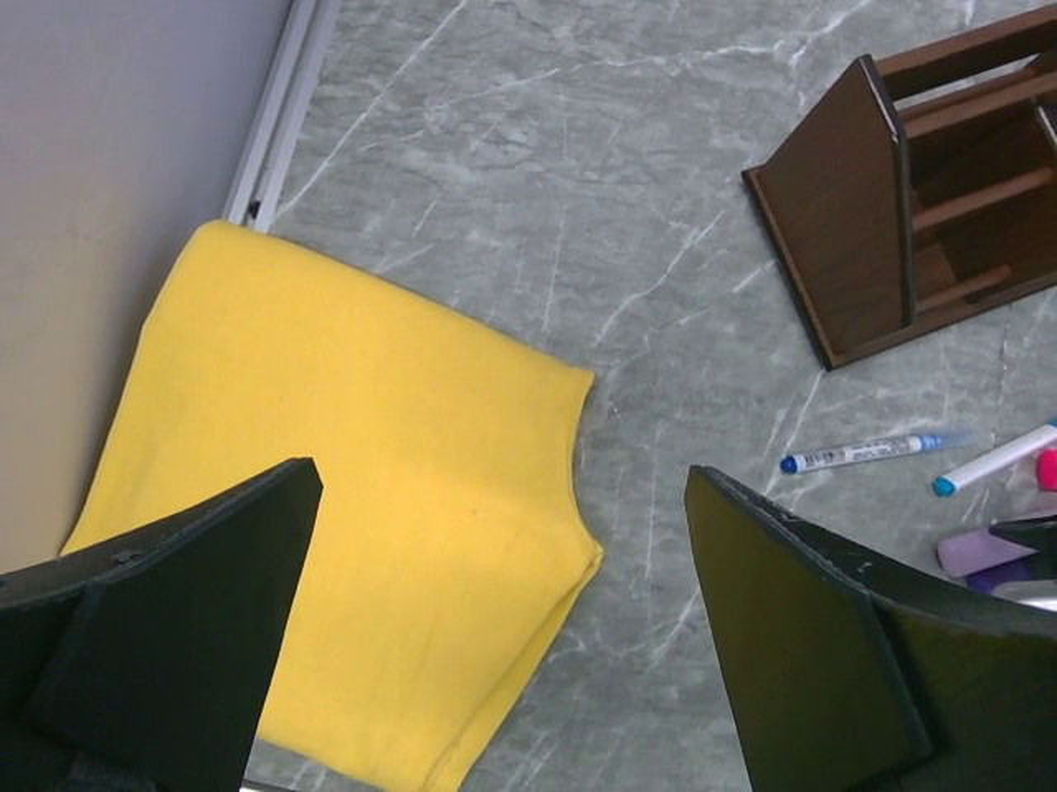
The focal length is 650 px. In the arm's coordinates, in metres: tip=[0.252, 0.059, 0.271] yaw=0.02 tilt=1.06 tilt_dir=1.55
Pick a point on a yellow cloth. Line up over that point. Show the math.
Yellow cloth: pixel (364, 495)
Spot straight below the gripper: (487, 499)
Gap right in the image ~ -0.071 m
Gap up in the image ~ 0.001 m
Image right, in the arm's axes = (cos(yaw), sin(yaw)) = (cos(0.02), sin(0.02)) = (1.000, 0.020)
Image up, in the arm's axes = (-sin(yaw), cos(yaw)) = (-0.020, 1.000)
Move = gap right * image right + gap up * image up = -0.071 * (1.000, 0.020) + 0.001 * (-0.020, 1.000) = (-0.071, 0.000) m
New position = tip + move = (0.252, 0.059) + (-0.071, 0.000) = (0.181, 0.059) m
Length of the move = sqrt((-0.071)**2 + 0.000**2) = 0.071 m
Lined up before moving (within 0.02 m)? 0.071 >= 0.02, so no
